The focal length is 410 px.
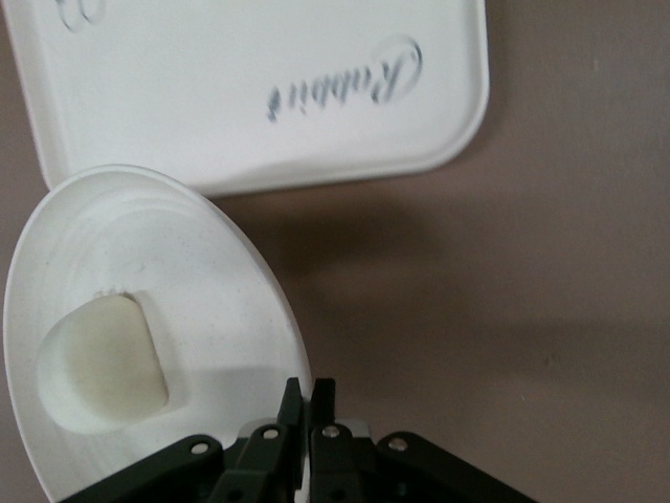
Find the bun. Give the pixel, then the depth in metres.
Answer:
(99, 362), 0.169 metres

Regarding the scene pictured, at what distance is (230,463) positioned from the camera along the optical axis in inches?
4.37

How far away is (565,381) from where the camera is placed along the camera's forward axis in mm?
194

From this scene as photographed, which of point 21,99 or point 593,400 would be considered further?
point 21,99

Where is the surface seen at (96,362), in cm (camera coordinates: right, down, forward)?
(-10.1, 4.6, 16.9)

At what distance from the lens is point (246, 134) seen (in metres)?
0.232

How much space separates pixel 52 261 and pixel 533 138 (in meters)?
0.243

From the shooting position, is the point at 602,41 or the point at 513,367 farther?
the point at 513,367

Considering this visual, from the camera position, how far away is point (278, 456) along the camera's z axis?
0.107 meters

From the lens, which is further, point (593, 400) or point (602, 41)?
point (593, 400)

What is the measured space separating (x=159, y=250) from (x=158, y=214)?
17 millimetres

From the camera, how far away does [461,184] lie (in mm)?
196

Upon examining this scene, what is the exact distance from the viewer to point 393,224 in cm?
21.2

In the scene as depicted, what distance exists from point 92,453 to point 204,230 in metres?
0.151

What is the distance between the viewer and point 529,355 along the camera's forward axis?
0.198 metres

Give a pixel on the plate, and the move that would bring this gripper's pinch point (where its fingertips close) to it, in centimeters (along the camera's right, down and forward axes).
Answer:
[188, 263], offset (-5.5, -5.5, 1.6)

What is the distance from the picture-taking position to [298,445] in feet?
0.422

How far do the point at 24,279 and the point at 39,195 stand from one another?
14.7cm

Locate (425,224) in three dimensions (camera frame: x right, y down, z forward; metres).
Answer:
(0.045, -0.014, 0.206)
